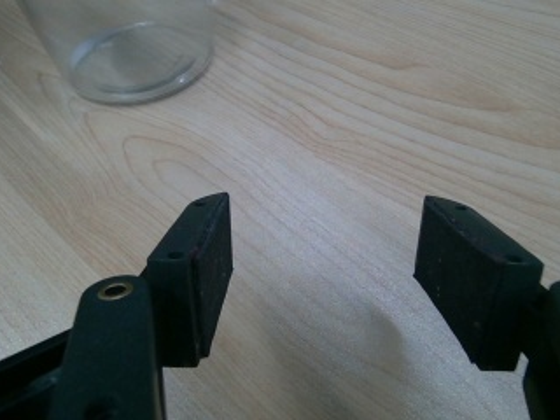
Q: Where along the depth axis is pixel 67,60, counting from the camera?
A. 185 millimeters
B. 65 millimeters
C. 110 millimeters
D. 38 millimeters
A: A.
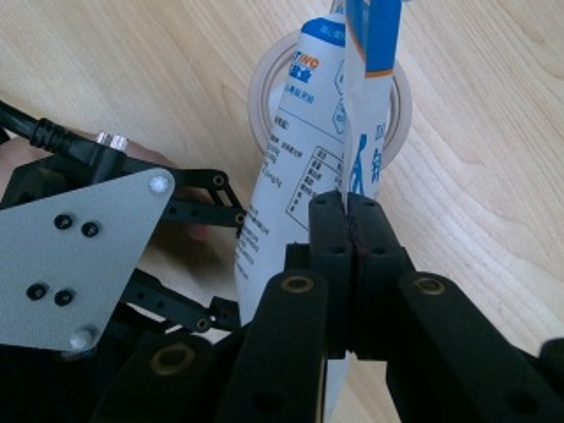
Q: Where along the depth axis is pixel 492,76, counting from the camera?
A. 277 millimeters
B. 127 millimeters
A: A.
